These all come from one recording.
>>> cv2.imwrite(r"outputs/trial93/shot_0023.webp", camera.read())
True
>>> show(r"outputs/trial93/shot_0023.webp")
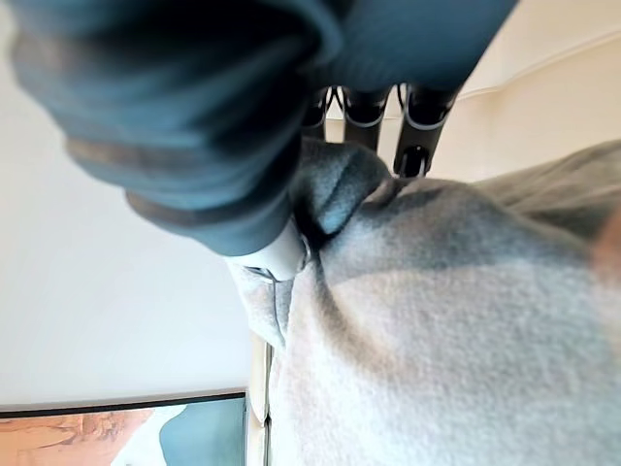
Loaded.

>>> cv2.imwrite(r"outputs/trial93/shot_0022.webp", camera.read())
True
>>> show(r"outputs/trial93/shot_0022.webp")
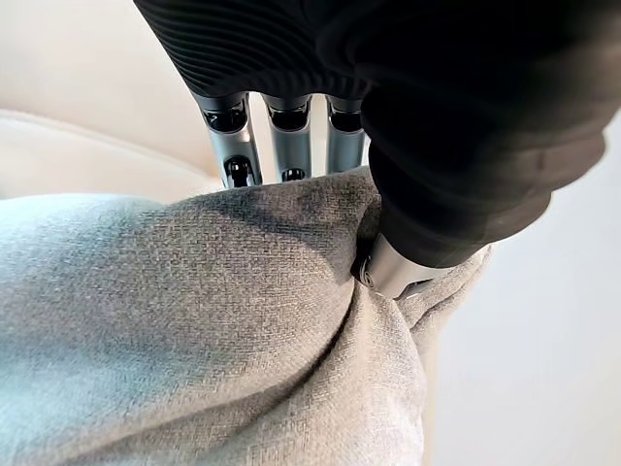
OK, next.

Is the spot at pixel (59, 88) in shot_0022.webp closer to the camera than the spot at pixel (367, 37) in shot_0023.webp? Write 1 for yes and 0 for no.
0
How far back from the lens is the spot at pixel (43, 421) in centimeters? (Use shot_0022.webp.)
7.8
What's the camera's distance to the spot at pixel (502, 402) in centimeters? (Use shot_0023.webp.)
6.8
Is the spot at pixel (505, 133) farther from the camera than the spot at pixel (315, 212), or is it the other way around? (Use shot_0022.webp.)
spot at pixel (315, 212)
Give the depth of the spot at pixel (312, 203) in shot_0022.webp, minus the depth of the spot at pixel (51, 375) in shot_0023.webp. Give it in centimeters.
-81.6
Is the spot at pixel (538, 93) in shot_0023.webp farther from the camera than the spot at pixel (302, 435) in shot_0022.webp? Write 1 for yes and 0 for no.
1
